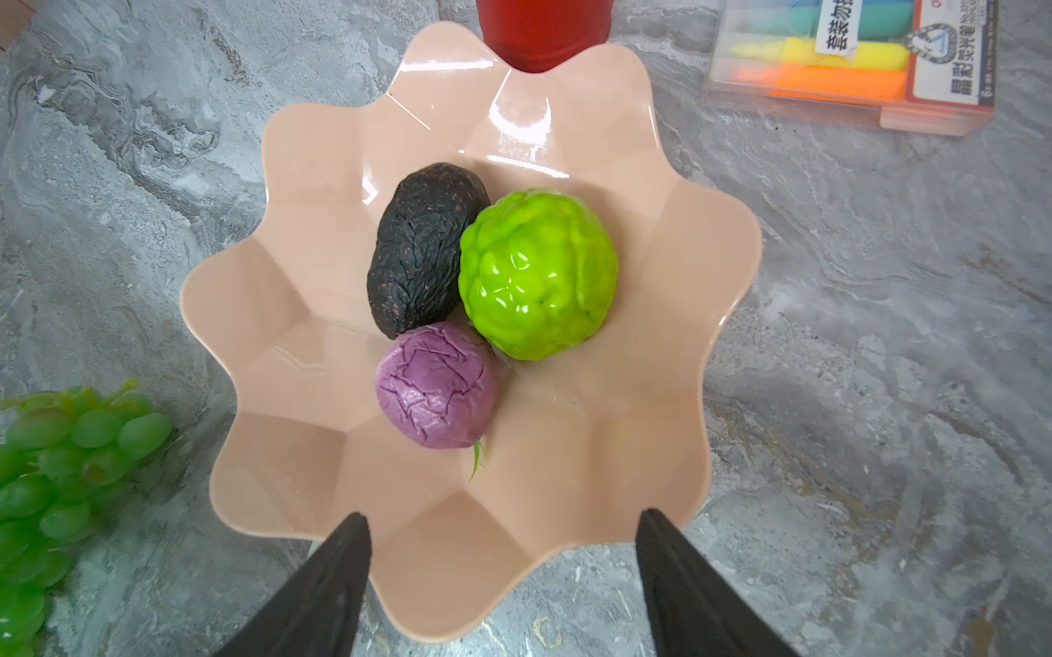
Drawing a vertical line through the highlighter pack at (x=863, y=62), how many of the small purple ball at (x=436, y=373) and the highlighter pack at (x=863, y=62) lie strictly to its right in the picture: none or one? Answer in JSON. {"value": "none"}
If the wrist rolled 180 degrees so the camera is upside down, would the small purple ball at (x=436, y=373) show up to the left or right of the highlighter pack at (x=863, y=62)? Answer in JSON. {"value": "right"}
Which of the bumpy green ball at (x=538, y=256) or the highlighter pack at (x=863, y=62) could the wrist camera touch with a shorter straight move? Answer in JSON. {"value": "the bumpy green ball"}
